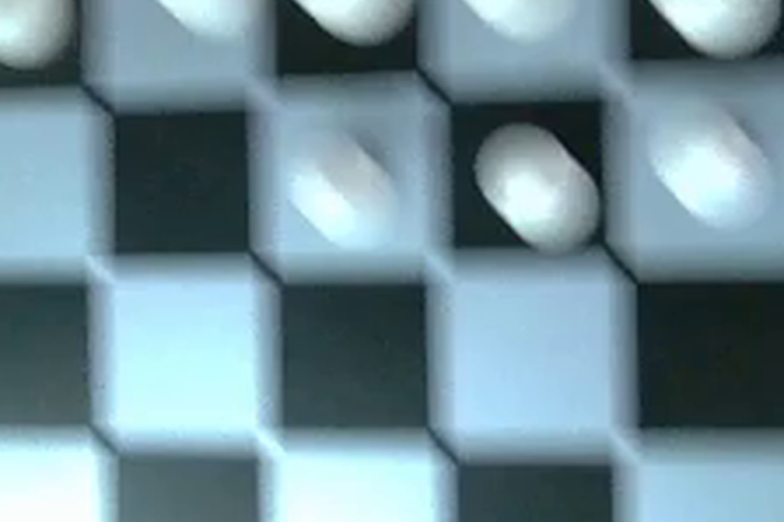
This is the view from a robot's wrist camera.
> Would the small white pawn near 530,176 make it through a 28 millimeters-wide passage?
yes
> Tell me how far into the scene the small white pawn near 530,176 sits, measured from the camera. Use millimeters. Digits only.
236
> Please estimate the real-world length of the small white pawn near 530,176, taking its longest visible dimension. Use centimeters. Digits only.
2.4
